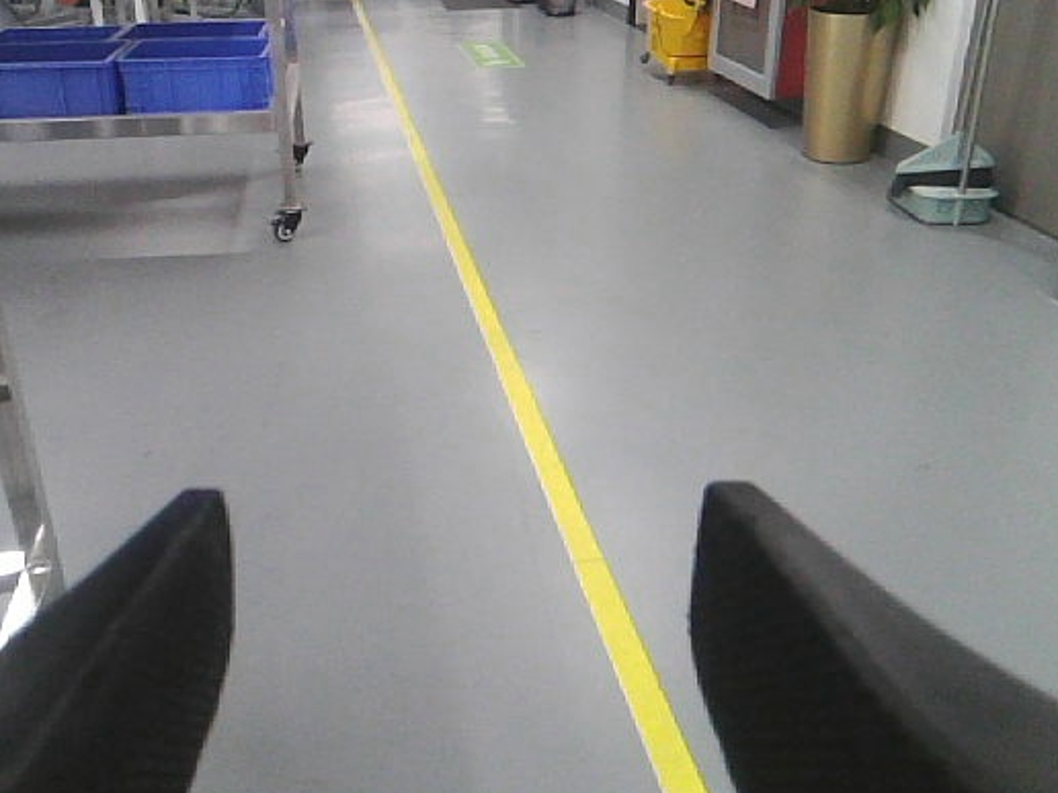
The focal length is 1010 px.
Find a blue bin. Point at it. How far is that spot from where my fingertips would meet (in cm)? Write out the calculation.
Where the fingertips would meet: at (473, 554), depth: about 12.0 cm
Blue bin: at (201, 72), depth: about 285.8 cm
Forward = object depth - fingertip depth = 285.8 - 12.0 = 273.8 cm
Right of the fingertips: about -76.0 cm
Down from the fingertips: about -67.8 cm
Total distance = sqrt(forward^2 + right^2 + down^2) = sqrt(273.8^2 + (-76.0)^2 + (-67.8)^2) = 292.1 cm
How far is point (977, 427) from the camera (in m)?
2.06
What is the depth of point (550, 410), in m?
2.11
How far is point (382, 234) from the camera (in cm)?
306.3
